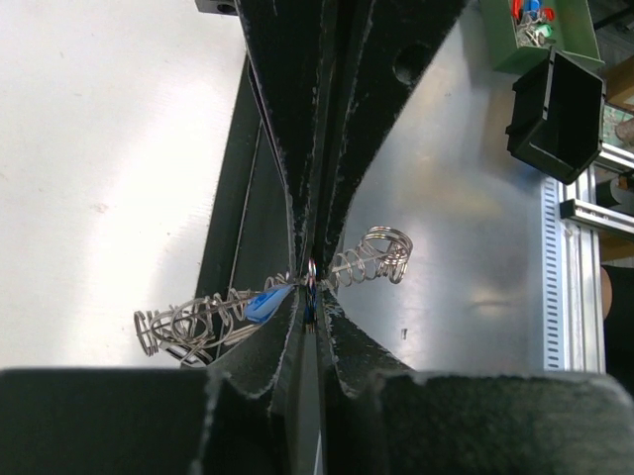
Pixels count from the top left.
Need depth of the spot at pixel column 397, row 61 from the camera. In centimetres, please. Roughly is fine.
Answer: The camera is 9 cm from the spot at pixel column 397, row 61.
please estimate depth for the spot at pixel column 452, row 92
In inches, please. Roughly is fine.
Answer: Depth: 27 in.
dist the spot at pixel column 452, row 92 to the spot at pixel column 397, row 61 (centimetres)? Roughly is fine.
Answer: About 65 cm, straight-line.
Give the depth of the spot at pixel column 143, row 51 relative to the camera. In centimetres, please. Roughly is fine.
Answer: The depth is 51 cm.
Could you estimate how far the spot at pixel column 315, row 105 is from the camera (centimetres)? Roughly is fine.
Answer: 10 cm or so.
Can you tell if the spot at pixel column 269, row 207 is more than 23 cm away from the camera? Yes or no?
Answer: Yes.
